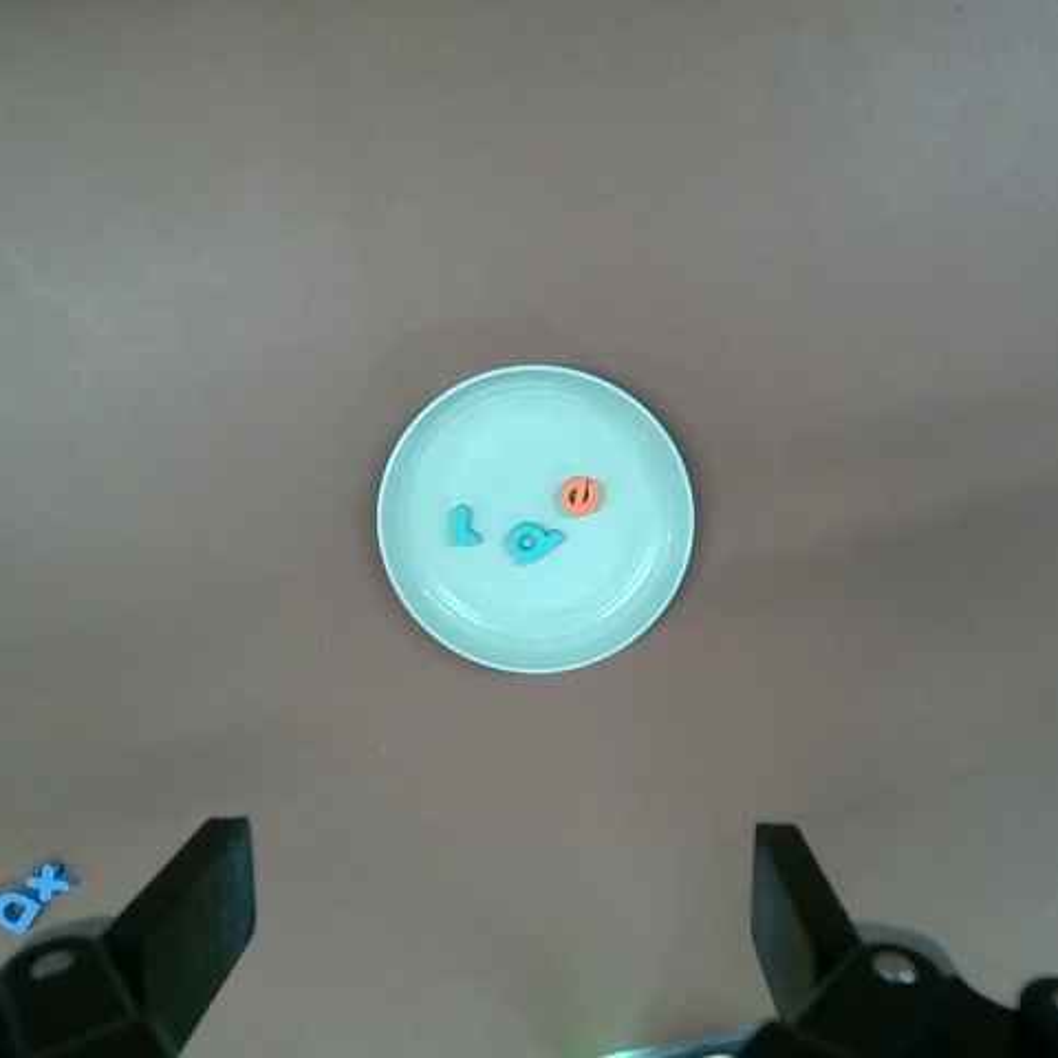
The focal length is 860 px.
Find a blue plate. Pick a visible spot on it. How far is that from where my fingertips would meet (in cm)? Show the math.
Where the fingertips would meet: pixel (511, 843), depth ≈ 16.4 cm
Blue plate: pixel (525, 583), depth ≈ 56.8 cm
Ahead = object depth - fingertip depth = 56.8 - 16.4 = 40.4 cm
Right of the fingertips ≈ -1.7 cm
Down from the fingertips ≈ -2.6 cm
Total distance = √(ahead² + right² + down²) = √(40.4² + (-1.7)² + (-2.6)²) = 40.5 cm
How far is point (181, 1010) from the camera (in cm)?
12.2
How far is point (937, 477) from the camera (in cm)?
56.1
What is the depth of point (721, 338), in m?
0.537
